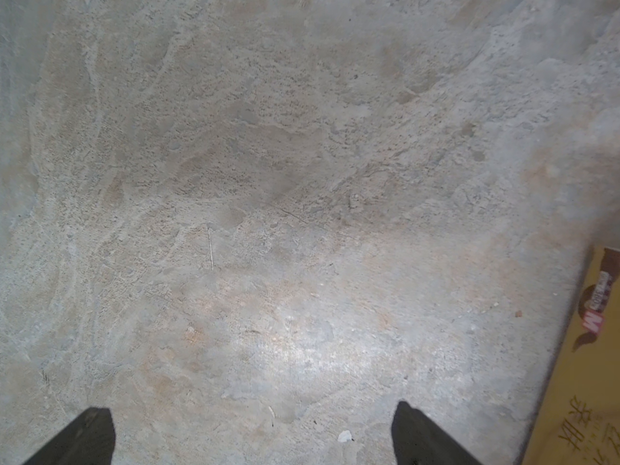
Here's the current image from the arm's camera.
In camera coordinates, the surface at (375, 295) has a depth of 187 millimeters.
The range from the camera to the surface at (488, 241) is 181 millimeters.
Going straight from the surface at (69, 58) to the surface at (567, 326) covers 303 millimeters.
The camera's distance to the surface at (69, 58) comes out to 166 millimeters.
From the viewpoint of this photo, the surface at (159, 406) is 200 millimeters away.
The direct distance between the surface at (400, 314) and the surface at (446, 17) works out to 140 millimeters.
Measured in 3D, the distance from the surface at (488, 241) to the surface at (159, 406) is 216 millimeters.
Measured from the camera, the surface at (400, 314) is 188 millimeters away.
